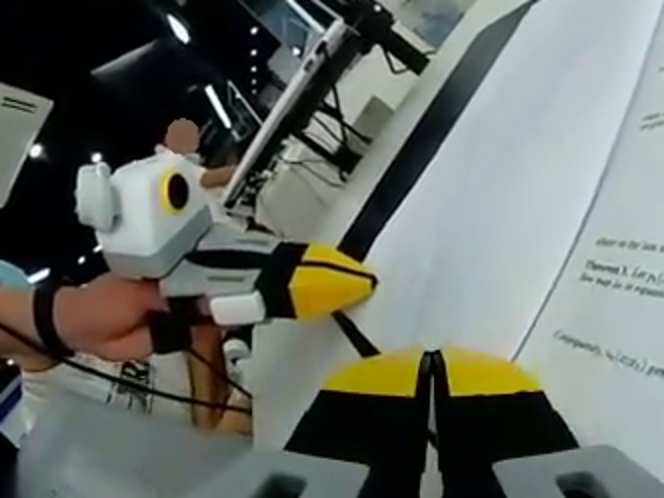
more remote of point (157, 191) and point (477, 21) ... point (477, 21)
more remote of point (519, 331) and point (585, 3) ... point (585, 3)
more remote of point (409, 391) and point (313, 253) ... point (313, 253)
